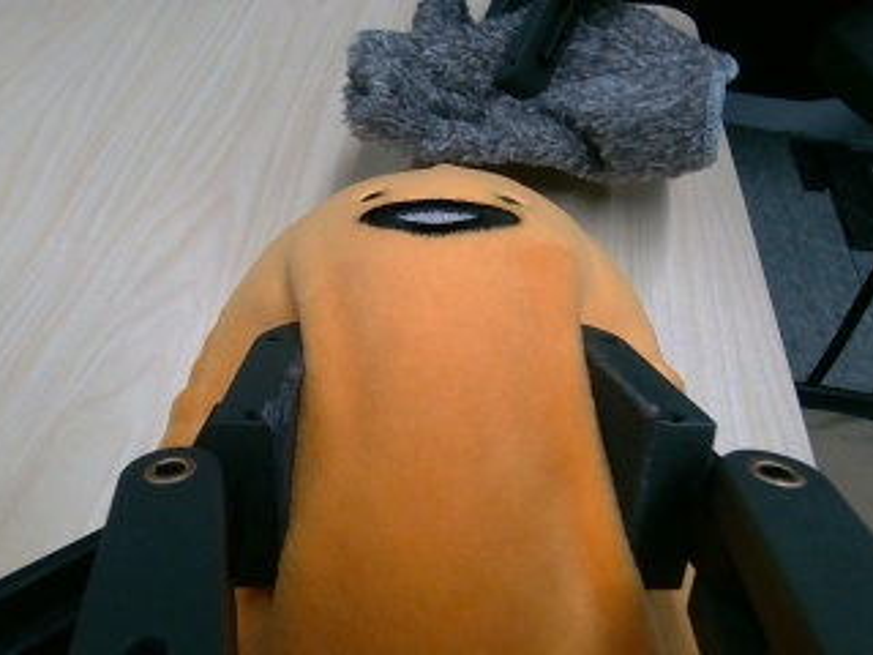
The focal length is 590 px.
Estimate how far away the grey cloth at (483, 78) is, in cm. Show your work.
Real span ≈ 14.3 cm
Edges: (350, 64), (721, 103)
Apparent span = √((721 − 350)² + (103 − 64)²) = 373 px
Depth = focal length × real span ÷ apparent span = 590 × 14.3 ÷ 373 = 22.6 cm
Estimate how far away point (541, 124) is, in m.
0.235
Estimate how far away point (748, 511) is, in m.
0.062
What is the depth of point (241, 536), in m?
0.077
